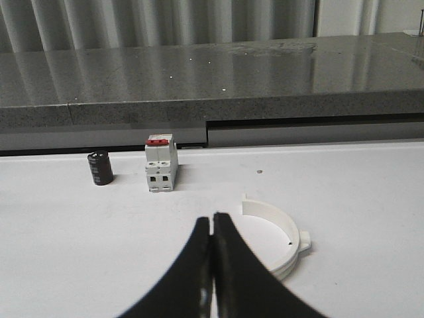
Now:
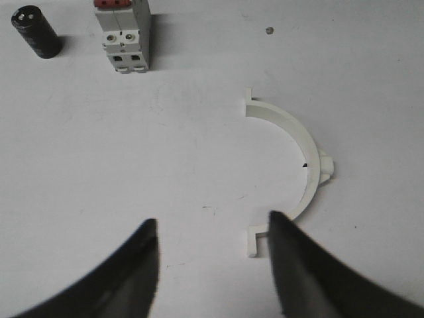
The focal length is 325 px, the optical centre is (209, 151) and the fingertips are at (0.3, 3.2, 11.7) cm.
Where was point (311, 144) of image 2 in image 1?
[292, 225]
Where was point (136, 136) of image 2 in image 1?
[158, 226]
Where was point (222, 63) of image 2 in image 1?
[226, 187]
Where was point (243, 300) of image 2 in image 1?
out of view
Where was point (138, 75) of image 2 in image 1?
[165, 193]
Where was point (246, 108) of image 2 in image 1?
[242, 208]
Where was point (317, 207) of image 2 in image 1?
[302, 270]
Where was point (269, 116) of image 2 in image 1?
[260, 211]
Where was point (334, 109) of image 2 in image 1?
[309, 211]
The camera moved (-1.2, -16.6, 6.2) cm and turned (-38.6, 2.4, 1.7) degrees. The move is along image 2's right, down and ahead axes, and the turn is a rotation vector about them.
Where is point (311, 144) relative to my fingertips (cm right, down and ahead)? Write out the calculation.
Same point in image 1: (292, 225)
Lens distortion: small
With the camera's turn undone = (292, 225) rotated by (38.6, -2.4, -1.7) degrees = (282, -8)
Disparity in y = -8 - 144 = -152 px
Pixels from centre = -8 - 151 = -159 px
Depth = (focal length * move down - pixels from centre * move ahead) / disparity = (325 * (-16.6) - (-159) * 6.2) / (-152) = (-5395 - (-985.8)) / (-152) = -4409.2 / (-152) = 29.0 cm
Right of the camera = (x - centre x) * depth / focal length = (311 - 209) * 29.0 / 325 = 9.1 cm
Down from the camera = (y - centre y) * depth / focal length = (144 - 151) * 29.0 / 325 = -0.6 cm
From the fingertips = (right, down, depth) - fingertips = (9.1, -0.6, 29.0) - (0.3, 3.2, 11.7) = (8.8, -3.8, 17.3) cm
Between the fingers? no
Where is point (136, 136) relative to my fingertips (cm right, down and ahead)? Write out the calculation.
Same point in image 1: (158, 226)
Lens distortion: small
With the camera's turn undone = (158, 226) rotated by (38.6, -2.4, -1.7) degrees = (138, -3)
Disparity in y = -3 - 136 = -139 px
Pixels from centre = -3 - 151 = -154 px
Depth = (focal length * move down - pixels from centre * move ahead) / disparity = (325 * (-16.6) - (-154) * 6.2) / (-139) = (-5395 - (-954.8)) / (-139) = -4440.2 / (-139) = 31.9 cm
Right of the camera = (x - centre x) * depth / focal length = (136 - 209) * 31.9 / 325 = -7.2 cm
Down from the camera = (y - centre y) * depth / focal length = (136 - 151) * 31.9 / 325 = -1.5 cm
From the fingertips = (right, down, depth) - fingertips = (-7.2, -1.5, 31.9) - (0.3, 3.2, 11.7) = (-7.5, -4.7, 20.2) cm
Between the fingers? no
